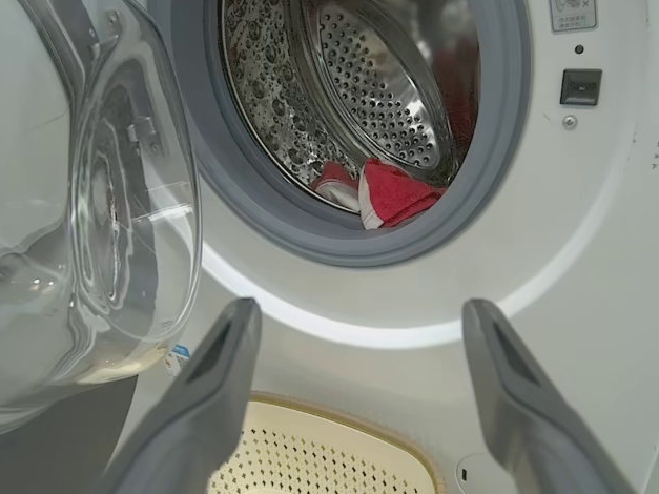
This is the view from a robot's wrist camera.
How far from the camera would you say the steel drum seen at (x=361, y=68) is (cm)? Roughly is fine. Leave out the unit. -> 73
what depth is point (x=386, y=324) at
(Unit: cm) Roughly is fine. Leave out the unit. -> 46
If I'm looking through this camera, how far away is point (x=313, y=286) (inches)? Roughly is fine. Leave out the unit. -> 19
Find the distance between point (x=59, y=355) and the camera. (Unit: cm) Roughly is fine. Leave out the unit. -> 25
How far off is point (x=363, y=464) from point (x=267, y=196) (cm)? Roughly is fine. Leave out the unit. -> 28
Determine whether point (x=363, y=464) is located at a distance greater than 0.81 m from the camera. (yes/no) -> No.
